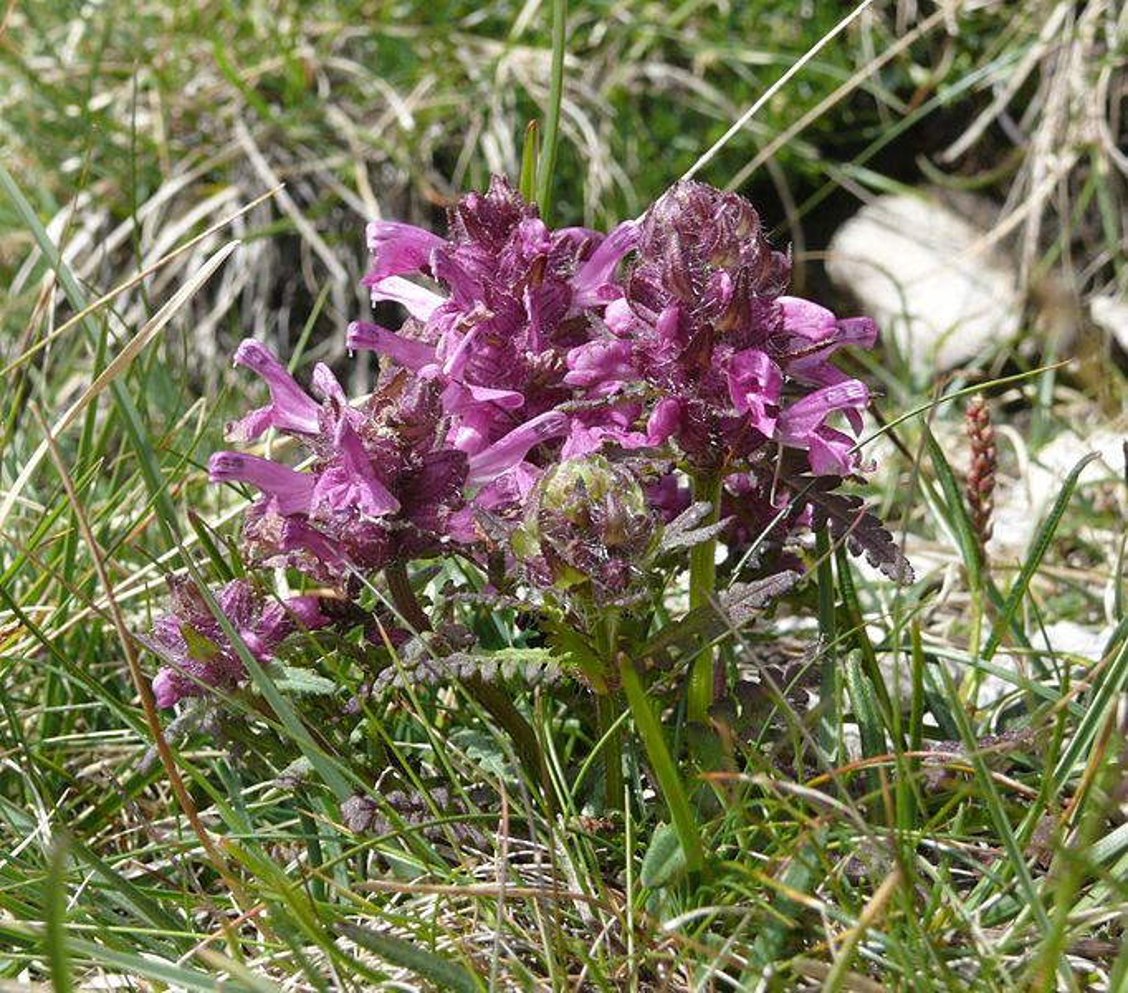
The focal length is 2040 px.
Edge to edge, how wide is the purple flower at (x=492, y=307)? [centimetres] 3.5 cm
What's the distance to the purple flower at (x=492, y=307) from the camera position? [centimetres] 26.7 cm
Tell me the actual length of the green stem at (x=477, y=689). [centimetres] 3.9 cm
